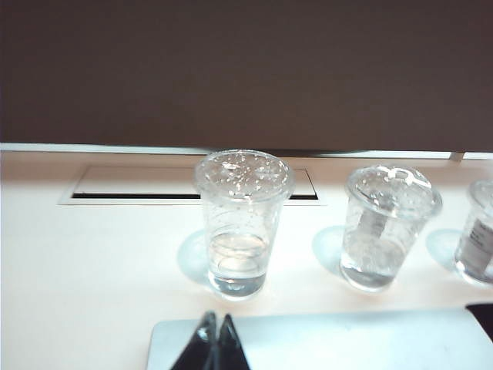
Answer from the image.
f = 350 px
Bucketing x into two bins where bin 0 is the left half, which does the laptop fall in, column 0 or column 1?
column 1
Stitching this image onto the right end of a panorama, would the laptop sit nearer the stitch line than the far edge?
no
